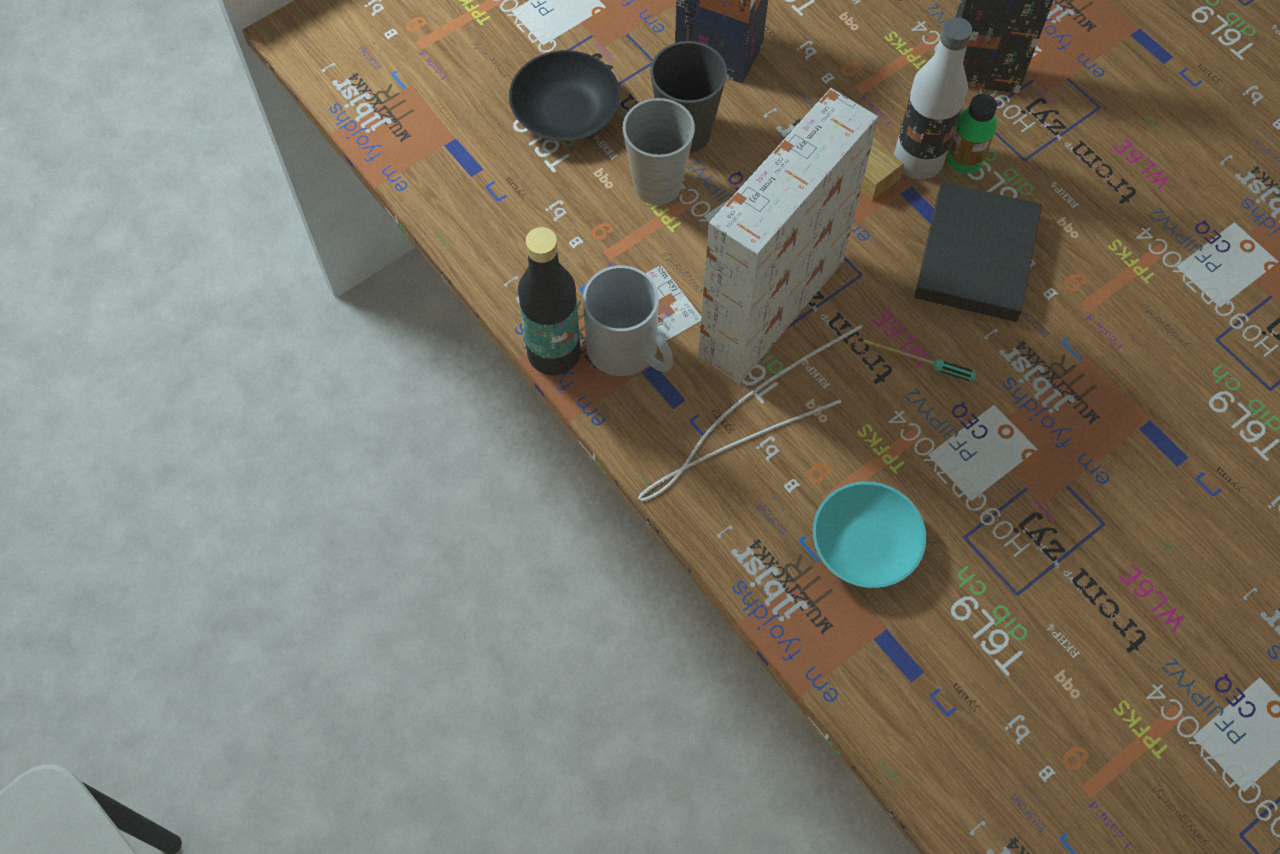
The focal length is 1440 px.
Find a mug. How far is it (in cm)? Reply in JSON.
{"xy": [621, 309], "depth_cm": 161.6}
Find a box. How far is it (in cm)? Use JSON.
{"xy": [978, 251], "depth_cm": 163.6}
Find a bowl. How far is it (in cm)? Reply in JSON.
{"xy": [869, 534], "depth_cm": 151.4}
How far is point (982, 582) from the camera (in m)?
1.496
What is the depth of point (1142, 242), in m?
1.671
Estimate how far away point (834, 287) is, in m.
1.645
